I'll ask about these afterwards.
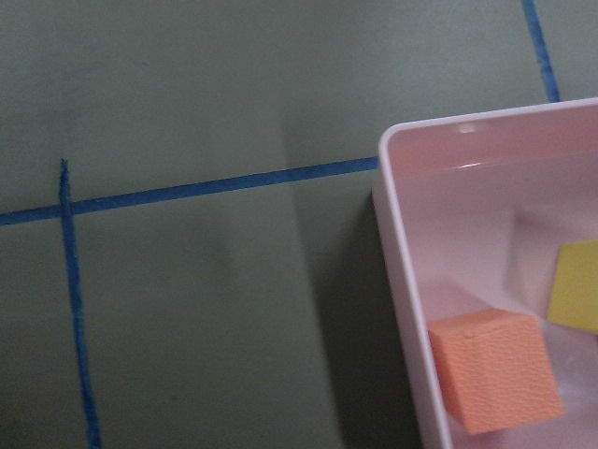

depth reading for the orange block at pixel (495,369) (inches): 10.6
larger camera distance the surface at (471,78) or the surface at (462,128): surface at (471,78)
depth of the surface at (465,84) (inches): 13.9
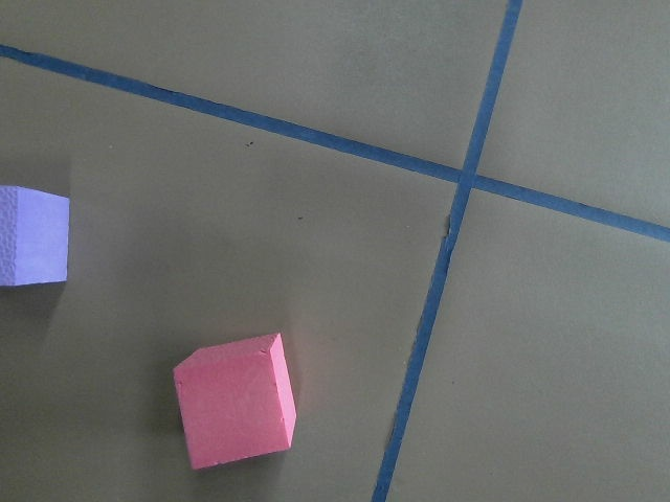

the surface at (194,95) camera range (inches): 13.8
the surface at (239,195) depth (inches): 13.8
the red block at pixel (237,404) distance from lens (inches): 11.4
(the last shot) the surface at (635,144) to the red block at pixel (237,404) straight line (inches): 13.2
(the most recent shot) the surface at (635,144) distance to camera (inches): 14.1
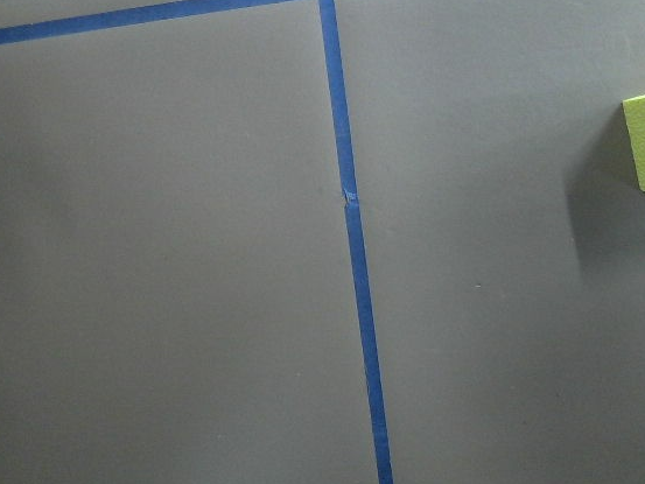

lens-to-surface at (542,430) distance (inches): 14.8
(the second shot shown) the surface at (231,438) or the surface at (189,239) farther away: surface at (189,239)
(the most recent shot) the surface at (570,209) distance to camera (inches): 14.1
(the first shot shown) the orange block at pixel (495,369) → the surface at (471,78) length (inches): 8.9
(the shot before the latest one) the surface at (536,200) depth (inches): 14.0
